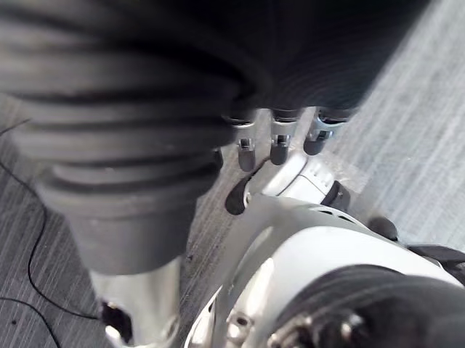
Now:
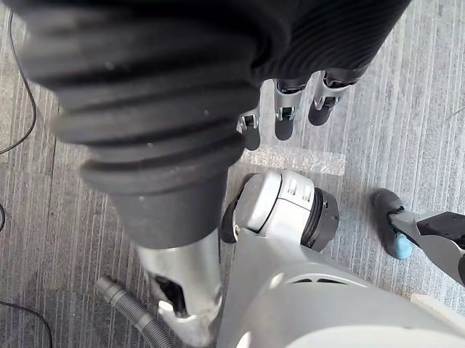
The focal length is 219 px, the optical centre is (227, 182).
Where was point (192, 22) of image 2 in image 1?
on the gripper
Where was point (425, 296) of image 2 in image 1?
hidden
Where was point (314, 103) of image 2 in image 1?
moved
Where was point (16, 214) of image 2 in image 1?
hidden
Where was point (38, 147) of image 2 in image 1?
hidden
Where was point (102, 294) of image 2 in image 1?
hidden
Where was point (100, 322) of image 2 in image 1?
hidden
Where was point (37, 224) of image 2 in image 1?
hidden
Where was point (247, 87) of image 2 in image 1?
on the gripper
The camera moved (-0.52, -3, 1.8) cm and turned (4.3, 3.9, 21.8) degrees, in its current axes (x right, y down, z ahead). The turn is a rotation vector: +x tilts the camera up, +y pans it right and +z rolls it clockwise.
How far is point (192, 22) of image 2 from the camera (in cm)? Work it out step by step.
In image 1: it moves with the camera, so can't triangulate
Estimated depth ~ 4.5 cm
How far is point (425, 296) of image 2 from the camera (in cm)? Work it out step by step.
In image 1: hidden, so can't triangulate
Estimated depth ~ 58.9 cm
